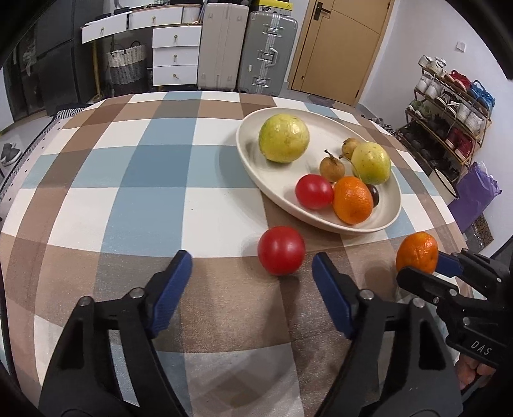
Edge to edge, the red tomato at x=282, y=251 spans 3.0 centimetres.
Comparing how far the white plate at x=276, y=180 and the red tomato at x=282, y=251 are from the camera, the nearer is the red tomato.
